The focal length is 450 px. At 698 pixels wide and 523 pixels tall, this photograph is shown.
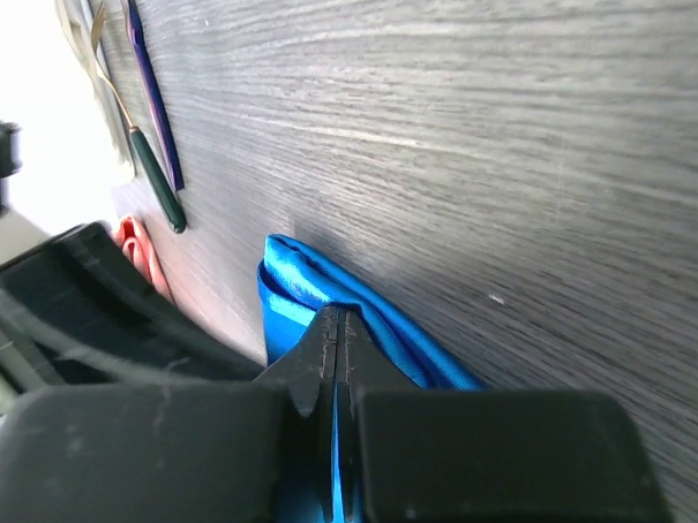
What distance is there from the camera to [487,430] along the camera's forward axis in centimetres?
3.3

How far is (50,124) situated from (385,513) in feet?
2.55

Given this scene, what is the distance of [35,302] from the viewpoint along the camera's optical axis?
0.542ft

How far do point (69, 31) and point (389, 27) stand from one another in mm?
386

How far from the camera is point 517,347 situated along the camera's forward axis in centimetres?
10.6

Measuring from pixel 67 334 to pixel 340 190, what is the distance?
0.12m

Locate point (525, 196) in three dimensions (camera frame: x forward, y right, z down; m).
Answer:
(0.092, 0.036, -0.013)

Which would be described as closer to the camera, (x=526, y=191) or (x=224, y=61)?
(x=526, y=191)

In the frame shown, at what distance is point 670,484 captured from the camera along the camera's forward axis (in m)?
0.08

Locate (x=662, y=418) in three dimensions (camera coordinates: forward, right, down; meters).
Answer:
(0.082, 0.058, 0.029)

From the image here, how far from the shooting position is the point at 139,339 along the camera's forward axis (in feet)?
0.59

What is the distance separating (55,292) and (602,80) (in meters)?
0.19

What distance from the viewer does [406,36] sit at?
0.11 meters

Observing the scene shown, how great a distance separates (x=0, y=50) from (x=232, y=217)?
57.6cm

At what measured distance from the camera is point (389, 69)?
0.373 ft

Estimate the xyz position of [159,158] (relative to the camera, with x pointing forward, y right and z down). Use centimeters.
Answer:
(34.0, -14.3, -7.8)

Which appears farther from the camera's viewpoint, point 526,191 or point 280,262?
point 280,262

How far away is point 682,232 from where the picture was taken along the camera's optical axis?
2.79 inches

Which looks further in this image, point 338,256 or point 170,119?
point 170,119

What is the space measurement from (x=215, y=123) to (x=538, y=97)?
178 mm

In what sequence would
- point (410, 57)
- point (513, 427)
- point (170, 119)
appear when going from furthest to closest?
point (170, 119) → point (410, 57) → point (513, 427)

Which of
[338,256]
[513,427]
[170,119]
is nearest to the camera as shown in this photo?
[513,427]

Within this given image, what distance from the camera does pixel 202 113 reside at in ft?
0.78
